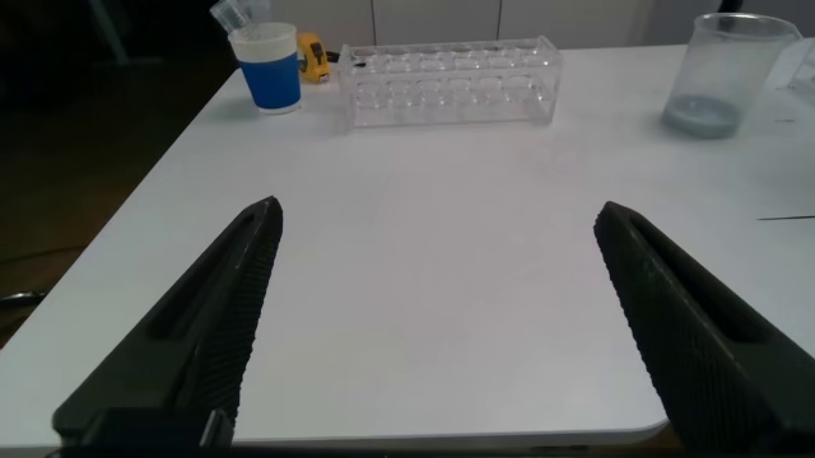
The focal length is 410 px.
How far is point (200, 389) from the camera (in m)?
0.071
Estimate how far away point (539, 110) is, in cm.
46.1
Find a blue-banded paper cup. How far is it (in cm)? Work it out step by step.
Position in the image: (264, 42)
Opposite edges: (242, 70), (297, 66)
Size in pixels = √((297 - 242)² + (70 - 66)²) = 55 px
Actual size ≈ 6.4 cm
Distance from the camera = focal length · actual size / size in pixels = 410 · 6.4 / 55 = 47.7 cm
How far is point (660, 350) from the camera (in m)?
0.087
